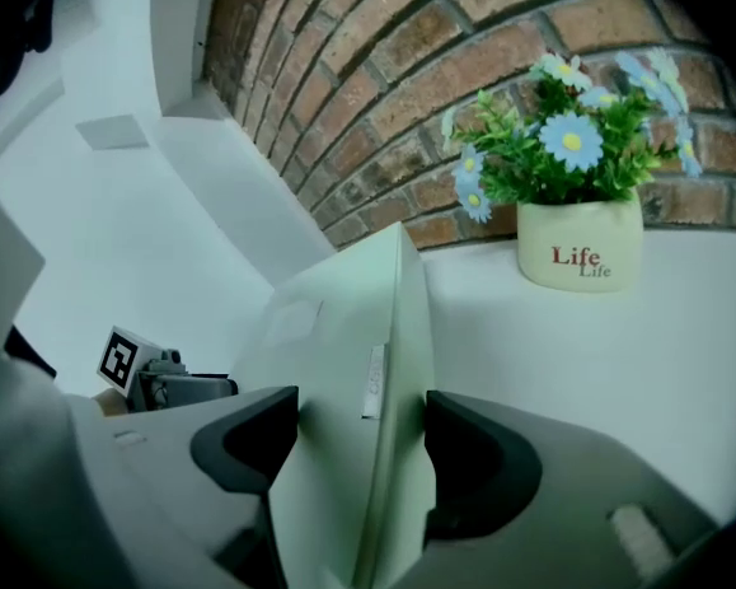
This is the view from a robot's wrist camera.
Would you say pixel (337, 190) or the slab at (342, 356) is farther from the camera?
pixel (337, 190)
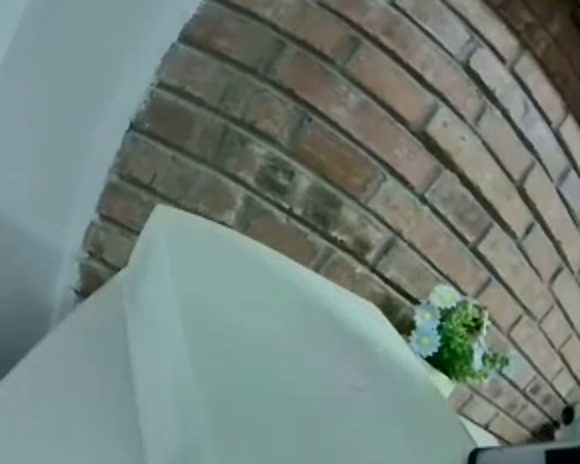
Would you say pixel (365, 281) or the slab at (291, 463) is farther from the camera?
pixel (365, 281)
